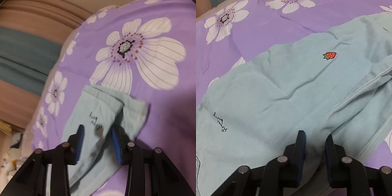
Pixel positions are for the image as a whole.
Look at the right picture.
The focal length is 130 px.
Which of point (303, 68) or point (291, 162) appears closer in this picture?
point (291, 162)

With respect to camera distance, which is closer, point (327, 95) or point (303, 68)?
point (327, 95)

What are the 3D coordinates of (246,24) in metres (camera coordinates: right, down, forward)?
(-0.169, -0.240, 0.360)

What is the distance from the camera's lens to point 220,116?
0.157 metres

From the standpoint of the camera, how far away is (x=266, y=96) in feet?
0.498

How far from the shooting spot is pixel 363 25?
7.81 inches

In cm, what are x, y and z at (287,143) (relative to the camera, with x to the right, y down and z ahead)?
(-0.7, 4.5, 12.3)

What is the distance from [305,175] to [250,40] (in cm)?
30.8

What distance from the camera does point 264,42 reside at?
10.31 inches

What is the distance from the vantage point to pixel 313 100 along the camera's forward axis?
140mm

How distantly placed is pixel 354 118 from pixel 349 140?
0.080ft

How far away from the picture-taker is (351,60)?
15.8 centimetres

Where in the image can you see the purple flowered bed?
[273,19]

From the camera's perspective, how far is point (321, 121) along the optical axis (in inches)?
4.66

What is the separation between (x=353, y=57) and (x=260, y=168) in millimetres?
172

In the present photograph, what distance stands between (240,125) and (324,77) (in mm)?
116

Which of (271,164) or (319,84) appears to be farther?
(319,84)

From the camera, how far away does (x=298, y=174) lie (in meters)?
0.069
